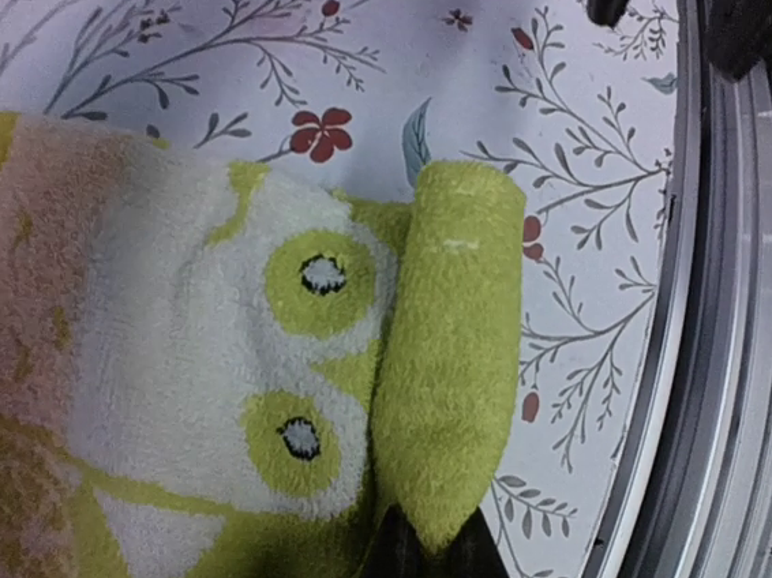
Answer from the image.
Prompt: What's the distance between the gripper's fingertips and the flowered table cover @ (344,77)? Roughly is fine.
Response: About 12 centimetres straight-line.

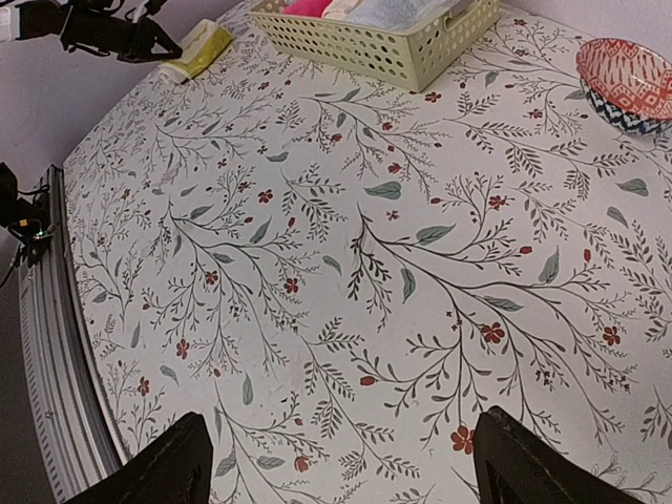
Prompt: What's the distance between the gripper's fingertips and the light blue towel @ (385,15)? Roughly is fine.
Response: About 40 centimetres straight-line.

